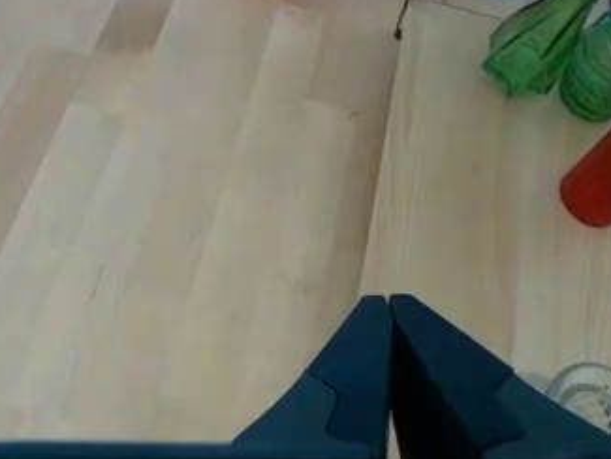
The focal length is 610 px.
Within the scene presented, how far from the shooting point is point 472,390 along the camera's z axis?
69 millimetres

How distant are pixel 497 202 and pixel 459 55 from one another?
0.14m

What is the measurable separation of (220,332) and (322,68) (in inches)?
9.92

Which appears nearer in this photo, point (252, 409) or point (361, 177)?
point (252, 409)

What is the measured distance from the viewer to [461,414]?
0.07 m

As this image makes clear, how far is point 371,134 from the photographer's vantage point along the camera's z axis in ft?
1.71

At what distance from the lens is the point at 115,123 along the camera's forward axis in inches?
19.65

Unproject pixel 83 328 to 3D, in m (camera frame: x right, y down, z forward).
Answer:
(-0.155, 0.069, 0.432)

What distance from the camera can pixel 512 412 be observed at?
64 millimetres

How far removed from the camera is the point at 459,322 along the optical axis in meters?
0.41

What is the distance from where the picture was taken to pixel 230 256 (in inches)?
18.27

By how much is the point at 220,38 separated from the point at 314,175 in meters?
0.16

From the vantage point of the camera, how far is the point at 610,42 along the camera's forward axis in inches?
17.36

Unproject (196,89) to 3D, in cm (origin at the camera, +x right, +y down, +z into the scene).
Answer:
(-9.2, -12.0, 52.0)

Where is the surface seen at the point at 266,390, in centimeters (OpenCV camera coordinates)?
(-2.7, 11.2, 42.9)

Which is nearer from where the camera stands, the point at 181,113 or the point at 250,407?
the point at 250,407

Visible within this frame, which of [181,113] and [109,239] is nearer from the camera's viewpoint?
[109,239]

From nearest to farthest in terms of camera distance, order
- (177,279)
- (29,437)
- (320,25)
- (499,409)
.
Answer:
1. (499,409)
2. (29,437)
3. (177,279)
4. (320,25)

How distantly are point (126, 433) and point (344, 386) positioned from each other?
1.242ft

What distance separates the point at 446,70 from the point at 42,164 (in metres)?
0.33

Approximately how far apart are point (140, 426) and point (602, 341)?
0.32 metres

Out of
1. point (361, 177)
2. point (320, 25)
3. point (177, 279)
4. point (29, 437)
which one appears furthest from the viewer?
point (320, 25)

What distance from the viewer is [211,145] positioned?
0.50 m
